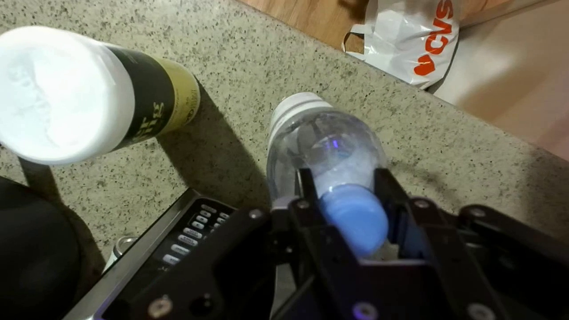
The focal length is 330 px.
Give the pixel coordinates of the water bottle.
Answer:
(326,142)

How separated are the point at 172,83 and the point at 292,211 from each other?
22.6cm

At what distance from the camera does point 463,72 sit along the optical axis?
96.4 centimetres

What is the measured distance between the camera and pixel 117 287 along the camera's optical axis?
195 millimetres

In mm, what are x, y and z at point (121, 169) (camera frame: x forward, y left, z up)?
(420, 213, -11)

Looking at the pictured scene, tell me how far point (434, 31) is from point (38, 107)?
104.8cm

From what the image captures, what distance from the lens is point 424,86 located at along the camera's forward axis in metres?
1.017

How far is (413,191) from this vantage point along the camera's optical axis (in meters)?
0.435

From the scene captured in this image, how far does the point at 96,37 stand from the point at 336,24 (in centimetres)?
96.9

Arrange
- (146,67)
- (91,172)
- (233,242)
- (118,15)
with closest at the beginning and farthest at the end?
(233,242) → (146,67) → (118,15) → (91,172)

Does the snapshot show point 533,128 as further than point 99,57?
Yes

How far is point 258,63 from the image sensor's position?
15.70 inches

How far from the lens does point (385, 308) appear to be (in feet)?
0.233

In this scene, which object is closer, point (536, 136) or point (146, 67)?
point (146, 67)

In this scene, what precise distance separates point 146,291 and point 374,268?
6.3 cm

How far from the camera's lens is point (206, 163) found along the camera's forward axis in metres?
0.422

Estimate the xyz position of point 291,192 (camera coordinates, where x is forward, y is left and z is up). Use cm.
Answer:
(18.7, -0.3, -1.8)

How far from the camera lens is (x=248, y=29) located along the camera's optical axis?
1.282 feet
